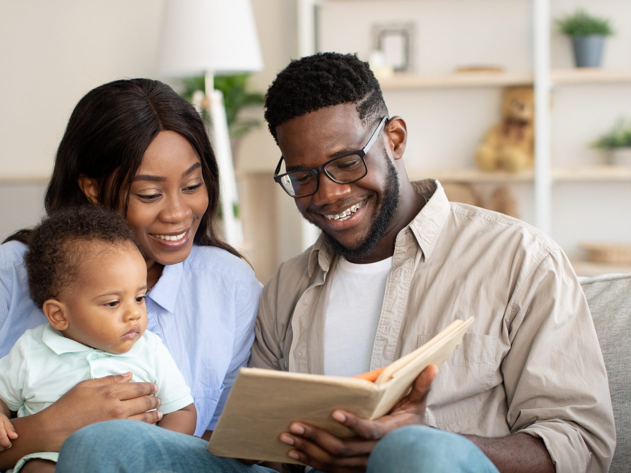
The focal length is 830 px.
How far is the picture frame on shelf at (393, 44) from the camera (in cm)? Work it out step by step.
Edge pixels: (395, 22), (395, 71)
True size ≈ 25.8 cm
Size in the image = 71 − 22 = 49 px
Depth = focal length × true size / size in the image = 830 × 25.8 / 49 = 437.0 cm
